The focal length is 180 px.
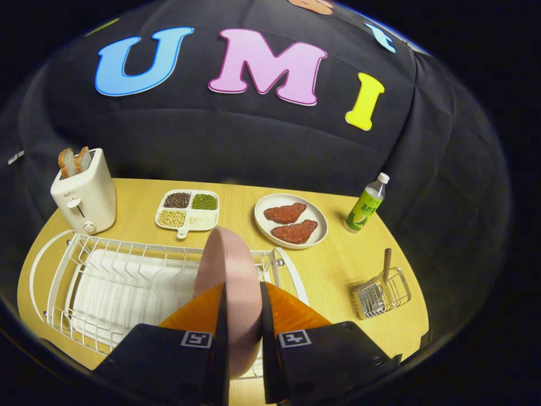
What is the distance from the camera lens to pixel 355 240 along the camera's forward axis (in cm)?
48.9

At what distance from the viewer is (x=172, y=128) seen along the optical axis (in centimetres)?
45.5

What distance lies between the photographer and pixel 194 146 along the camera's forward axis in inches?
20.39

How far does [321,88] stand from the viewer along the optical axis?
0.48 m

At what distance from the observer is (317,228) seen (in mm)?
475

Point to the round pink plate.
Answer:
(230,281)

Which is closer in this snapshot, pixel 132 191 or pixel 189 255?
pixel 189 255

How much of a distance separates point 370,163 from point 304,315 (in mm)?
893

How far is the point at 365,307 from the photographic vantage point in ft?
0.92

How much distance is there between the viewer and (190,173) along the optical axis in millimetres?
579

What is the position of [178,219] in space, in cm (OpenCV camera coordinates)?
(-21.2, 4.2, 38.7)

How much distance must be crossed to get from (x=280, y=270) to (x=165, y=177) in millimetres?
507

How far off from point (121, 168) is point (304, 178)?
0.69m

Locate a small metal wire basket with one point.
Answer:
[381,293]

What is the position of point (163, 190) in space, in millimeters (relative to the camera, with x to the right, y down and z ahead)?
(-311, -44, 473)

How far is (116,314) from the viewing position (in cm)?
17.3

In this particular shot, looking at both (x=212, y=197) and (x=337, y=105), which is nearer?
(x=212, y=197)

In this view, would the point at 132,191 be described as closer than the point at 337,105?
Yes

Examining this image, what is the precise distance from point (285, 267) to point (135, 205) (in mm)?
423

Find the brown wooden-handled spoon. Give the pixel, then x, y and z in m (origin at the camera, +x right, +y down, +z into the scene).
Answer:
(386,264), at (0.221, 0.124, 0.274)
